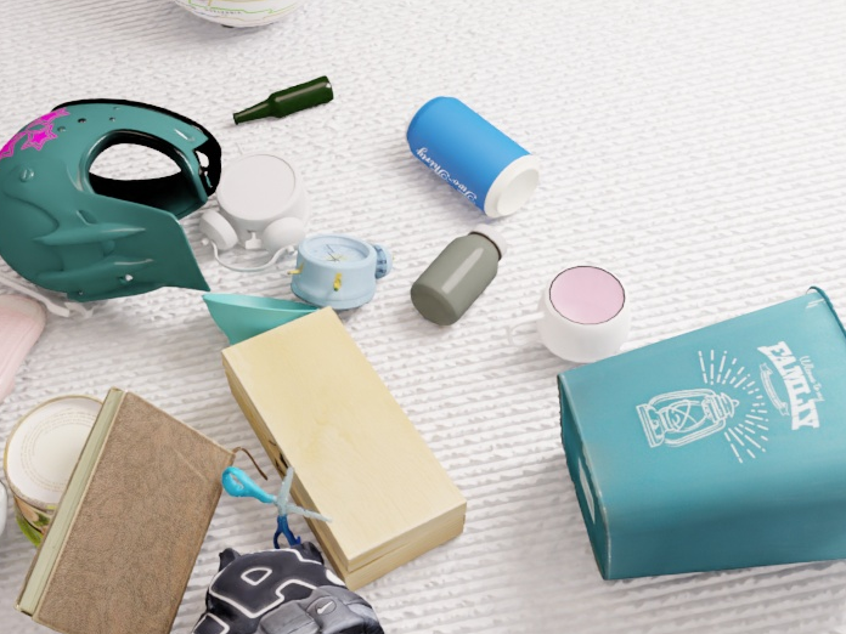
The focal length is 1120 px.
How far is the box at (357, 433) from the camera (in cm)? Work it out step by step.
Opposite edges: (277, 327), (413, 558)
True size ≈ 25.1 cm
Size in the image = √((413 − 277)² + (558 − 327)²) = 268 px
Depth = focal length × true size / size in the image = 1120 × 25.1 / 268 = 104.9 cm
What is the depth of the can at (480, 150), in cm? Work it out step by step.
Opposite edges: (418, 109), (528, 201)
True size ≈ 15.7 cm
Size in the image = √((528 − 418)² + (201 − 109)²) = 143 px
Depth = focal length × true size / size in the image = 1120 × 15.7 / 143 = 123.0 cm
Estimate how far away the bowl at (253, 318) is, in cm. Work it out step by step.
Opposite edges: (204, 301), (318, 308)
True size ≈ 11.7 cm
Size in the image = √((318 − 204)² + (308 − 301)²) = 114 px
Depth = focal length × true size / size in the image = 1120 × 11.7 / 114 = 114.9 cm
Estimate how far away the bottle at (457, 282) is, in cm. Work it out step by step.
Opposite edges: (492, 229), (419, 312)
True size ≈ 11.4 cm
Size in the image = √((492 − 419)² + (312 − 229)²) = 111 px
Depth = focal length × true size / size in the image = 1120 × 11.4 / 111 = 115.0 cm
